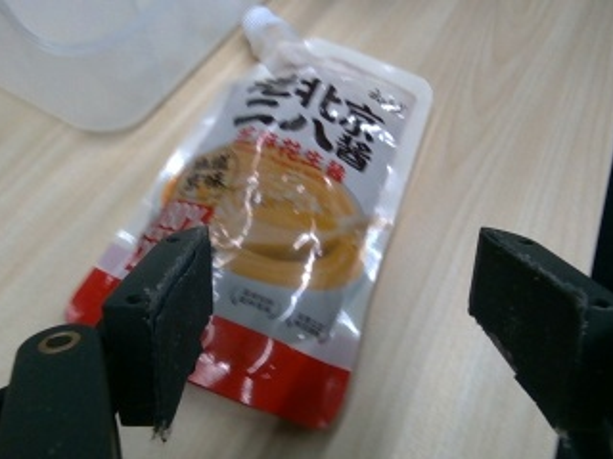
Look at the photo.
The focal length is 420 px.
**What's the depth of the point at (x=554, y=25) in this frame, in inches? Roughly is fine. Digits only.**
10

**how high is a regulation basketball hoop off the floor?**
A regulation basketball rim is 10 feet, about 3.05 m, above the floor.

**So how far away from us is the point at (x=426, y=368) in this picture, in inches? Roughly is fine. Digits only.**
6

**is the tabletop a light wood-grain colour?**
Yes, the tabletop has a light wood-grain look.

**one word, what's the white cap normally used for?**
Sealing

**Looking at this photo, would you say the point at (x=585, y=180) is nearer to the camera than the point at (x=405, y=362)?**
no

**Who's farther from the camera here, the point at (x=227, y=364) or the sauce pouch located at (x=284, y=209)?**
sauce pouch located at (x=284, y=209)

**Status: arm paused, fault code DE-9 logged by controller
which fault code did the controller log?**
DE-9

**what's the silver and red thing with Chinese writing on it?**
a sauce pouch

